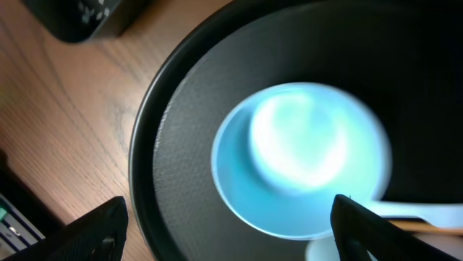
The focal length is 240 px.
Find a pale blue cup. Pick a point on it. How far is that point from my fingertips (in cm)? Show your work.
Where the fingertips would meet: at (228, 215), depth ≈ 9.5 cm
Pale blue cup: at (302, 122), depth ≈ 20.5 cm
Forward = object depth - fingertip depth = 20.5 - 9.5 = 11.0 cm
Right of the fingertips ≈ 6.4 cm
Down from the fingertips ≈ -4.1 cm
Straight-line distance = √(forward² + right² + down²) = √(11.0² + 6.4² + (-4.1)²) = 13.4 cm
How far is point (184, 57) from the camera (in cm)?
19.7
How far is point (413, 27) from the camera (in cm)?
17.5
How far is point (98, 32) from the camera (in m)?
0.174
